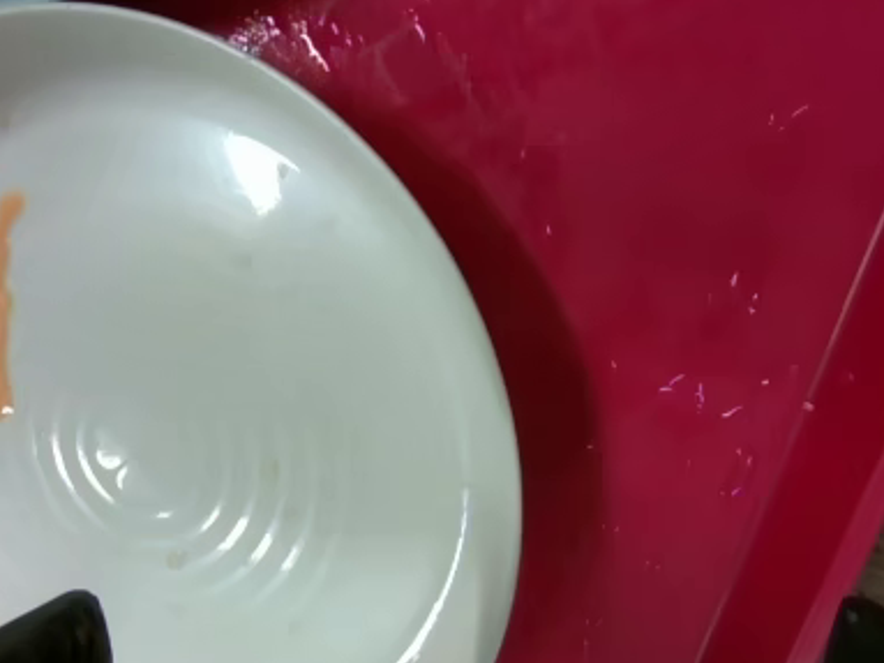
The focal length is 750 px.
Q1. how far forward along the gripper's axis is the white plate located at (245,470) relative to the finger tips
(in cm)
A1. Approximately 6.7 cm.

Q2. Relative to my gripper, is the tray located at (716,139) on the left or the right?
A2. That's right.

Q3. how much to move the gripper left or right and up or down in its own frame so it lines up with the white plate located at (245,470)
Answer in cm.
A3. The gripper should go 4.9 cm left and 2.0 cm down.

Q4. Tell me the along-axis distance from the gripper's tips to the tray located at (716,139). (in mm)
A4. 68 mm.

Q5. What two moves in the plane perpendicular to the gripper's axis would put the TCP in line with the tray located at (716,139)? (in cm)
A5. To center the tray located at (716,139) on the tool axis, the gripper moves 4.5 cm right and 5.0 cm up.

